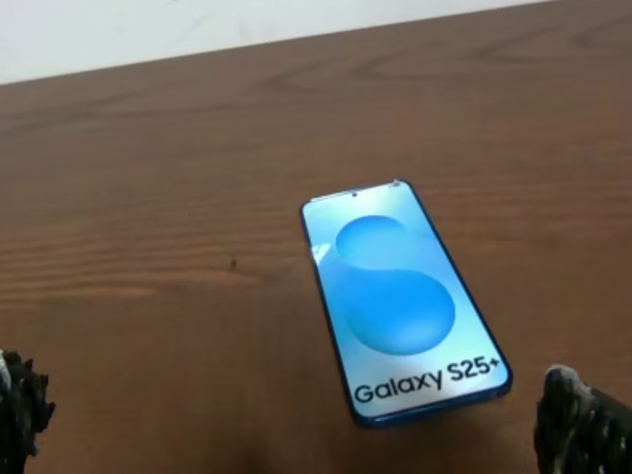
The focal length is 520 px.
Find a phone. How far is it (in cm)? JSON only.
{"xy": [422, 359], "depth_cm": 24.8}
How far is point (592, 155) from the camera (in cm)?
35.4
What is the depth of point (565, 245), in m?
0.30
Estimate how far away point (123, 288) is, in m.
0.33
